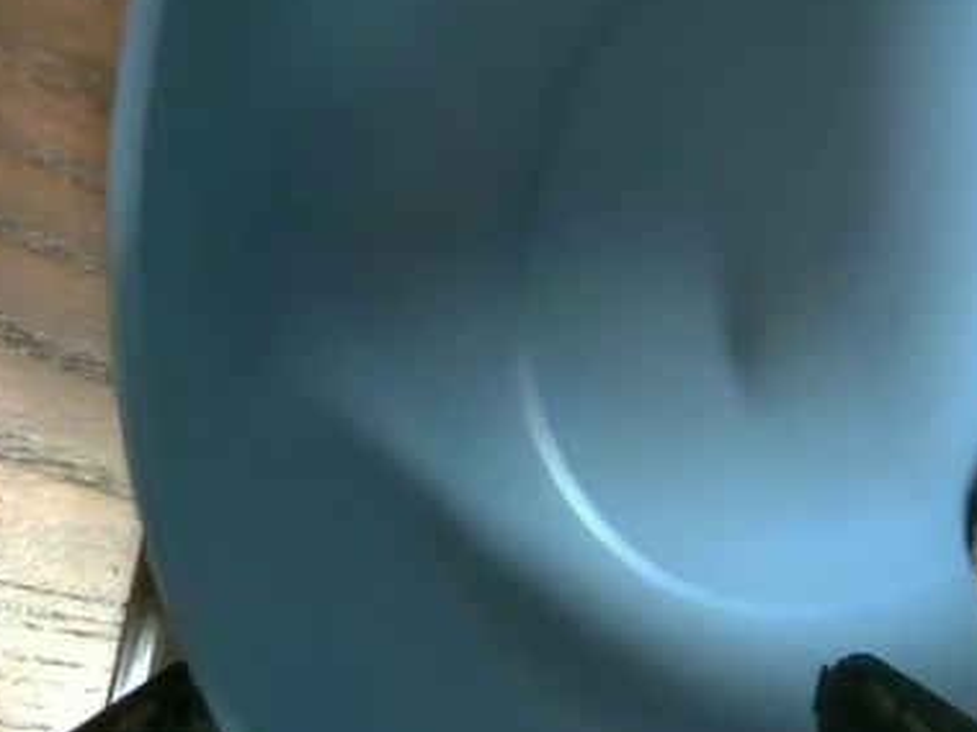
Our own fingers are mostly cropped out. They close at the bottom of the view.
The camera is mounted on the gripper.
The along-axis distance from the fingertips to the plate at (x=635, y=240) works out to 0.05 m.
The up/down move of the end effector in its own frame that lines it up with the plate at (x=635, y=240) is 0.04 m up.
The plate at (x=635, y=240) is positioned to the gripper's right.
